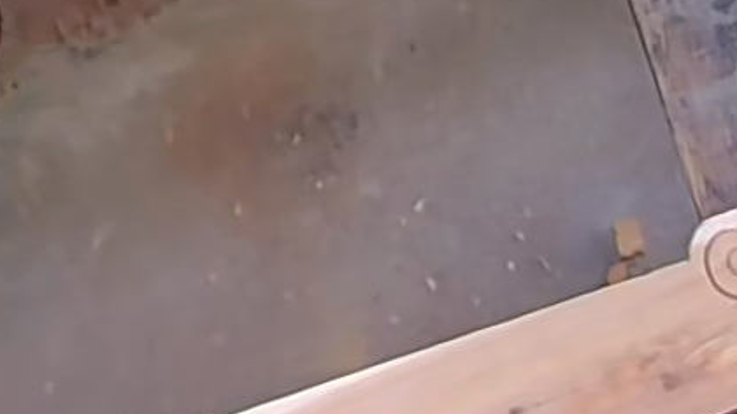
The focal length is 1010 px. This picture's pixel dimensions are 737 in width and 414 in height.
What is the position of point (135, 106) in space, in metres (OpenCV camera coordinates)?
(-0.293, -0.130, 1.400)

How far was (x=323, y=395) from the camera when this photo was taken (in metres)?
0.628

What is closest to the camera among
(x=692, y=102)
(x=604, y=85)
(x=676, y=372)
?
(x=676, y=372)

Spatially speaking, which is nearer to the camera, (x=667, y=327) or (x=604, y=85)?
(x=667, y=327)

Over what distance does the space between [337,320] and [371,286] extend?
0.057m

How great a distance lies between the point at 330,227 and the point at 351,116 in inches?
6.11

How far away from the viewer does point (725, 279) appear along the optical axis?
1.971ft

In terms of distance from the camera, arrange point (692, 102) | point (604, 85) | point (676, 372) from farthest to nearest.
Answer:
point (604, 85) > point (692, 102) > point (676, 372)

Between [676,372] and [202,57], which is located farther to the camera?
[202,57]

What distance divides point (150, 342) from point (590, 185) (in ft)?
1.893

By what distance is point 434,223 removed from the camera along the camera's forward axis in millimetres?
1276

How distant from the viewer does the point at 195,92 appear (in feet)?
4.560

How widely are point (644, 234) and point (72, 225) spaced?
71.6 centimetres

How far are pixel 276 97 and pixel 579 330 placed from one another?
2.745ft

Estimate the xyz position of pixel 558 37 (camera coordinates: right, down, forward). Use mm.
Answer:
(254, -227, 1330)

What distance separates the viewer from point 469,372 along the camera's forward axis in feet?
2.005

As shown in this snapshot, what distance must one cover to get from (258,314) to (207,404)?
0.122 m

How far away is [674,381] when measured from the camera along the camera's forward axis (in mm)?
584

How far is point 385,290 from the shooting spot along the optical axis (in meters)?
1.267

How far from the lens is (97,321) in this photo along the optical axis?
131.6 centimetres

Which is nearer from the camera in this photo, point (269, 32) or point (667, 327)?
point (667, 327)

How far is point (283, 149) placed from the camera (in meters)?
1.341

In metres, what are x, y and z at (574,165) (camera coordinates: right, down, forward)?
(0.265, -0.054, 1.277)
